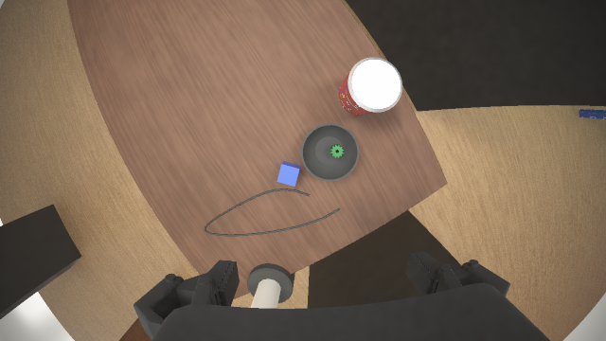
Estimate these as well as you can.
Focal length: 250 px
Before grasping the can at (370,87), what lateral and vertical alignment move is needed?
2.7 inches right and 4.3 inches up
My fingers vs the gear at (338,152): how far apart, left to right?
1.9 inches right
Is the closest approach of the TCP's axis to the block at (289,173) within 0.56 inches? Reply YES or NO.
NO
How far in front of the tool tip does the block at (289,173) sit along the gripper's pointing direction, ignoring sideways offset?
11.1 inches
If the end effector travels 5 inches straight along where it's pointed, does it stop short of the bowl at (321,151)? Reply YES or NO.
YES
